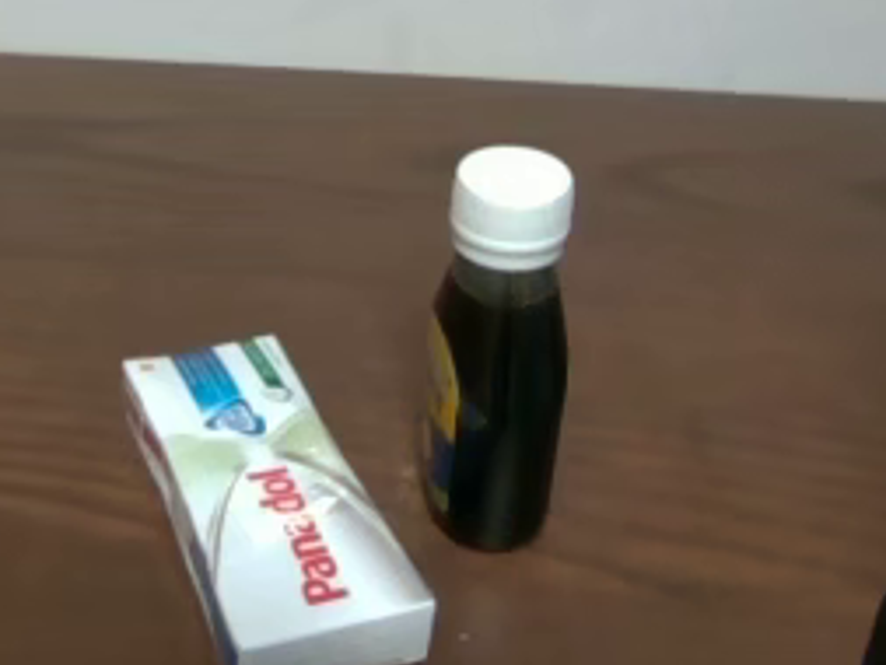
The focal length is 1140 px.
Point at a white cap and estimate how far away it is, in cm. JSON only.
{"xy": [516, 183], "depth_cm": 27.6}
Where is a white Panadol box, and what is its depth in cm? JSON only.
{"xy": [306, 579], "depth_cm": 27.7}
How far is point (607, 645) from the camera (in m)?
0.295
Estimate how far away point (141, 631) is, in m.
0.300
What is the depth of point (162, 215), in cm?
48.8
